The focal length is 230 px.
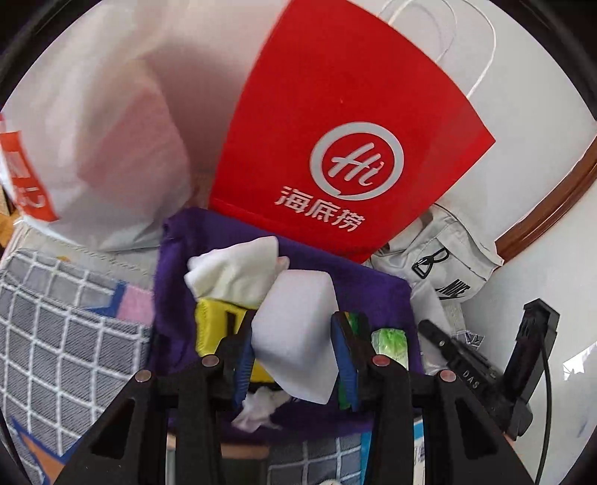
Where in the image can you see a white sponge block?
[299,332]

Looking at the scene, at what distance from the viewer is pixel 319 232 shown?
0.26 metres

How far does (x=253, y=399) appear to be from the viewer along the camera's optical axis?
162 millimetres

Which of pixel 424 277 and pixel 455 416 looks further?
pixel 424 277

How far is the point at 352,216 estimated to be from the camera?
0.24 meters

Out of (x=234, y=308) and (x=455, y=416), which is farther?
(x=234, y=308)

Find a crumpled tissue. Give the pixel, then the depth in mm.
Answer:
[259,409], 162 mm

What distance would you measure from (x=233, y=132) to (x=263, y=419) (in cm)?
24.2

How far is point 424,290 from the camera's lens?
22.9cm

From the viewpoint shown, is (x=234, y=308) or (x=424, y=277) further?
(x=424, y=277)

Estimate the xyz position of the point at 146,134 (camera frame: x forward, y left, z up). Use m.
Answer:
(0.120, 0.106, 0.089)

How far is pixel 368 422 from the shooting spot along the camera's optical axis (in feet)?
0.63

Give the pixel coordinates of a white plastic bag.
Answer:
(97, 142)

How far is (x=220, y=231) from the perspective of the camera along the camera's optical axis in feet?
0.78

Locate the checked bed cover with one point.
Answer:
(71,336)

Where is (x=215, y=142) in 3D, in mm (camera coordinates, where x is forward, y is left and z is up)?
(263, 105, 154)

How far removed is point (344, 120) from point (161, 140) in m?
0.14

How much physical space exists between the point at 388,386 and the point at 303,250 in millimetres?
218

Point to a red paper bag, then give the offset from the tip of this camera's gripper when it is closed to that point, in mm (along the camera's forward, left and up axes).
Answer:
[336, 131], offset (28, -33, 136)

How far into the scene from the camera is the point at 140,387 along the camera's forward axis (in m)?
0.06

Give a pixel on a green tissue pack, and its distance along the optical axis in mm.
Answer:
(390, 341), 265 mm

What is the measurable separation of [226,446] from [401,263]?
12.92 inches

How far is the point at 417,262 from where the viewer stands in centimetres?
32.0
